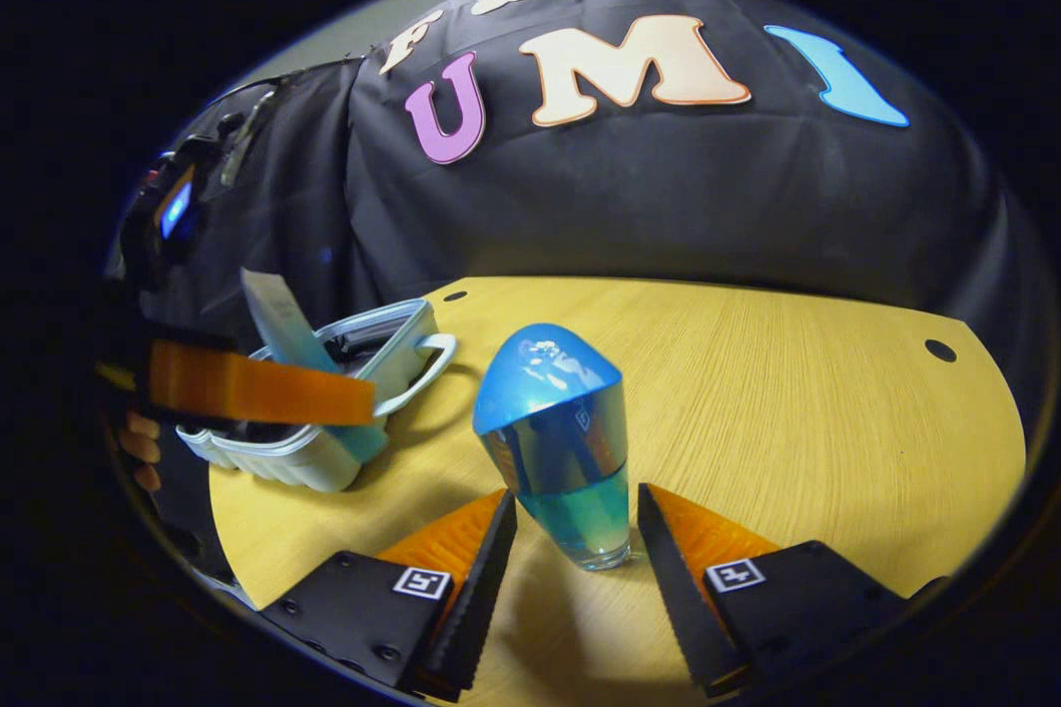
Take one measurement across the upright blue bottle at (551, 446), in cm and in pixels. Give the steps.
Real span ≈ 4.1 cm
Edge pixels: (484, 448), (628, 445)
Span in the image = √((628 - 484)² + (448 - 445)²) = 144 px
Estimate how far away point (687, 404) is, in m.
0.245
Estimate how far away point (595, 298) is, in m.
0.498
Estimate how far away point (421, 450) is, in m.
0.251
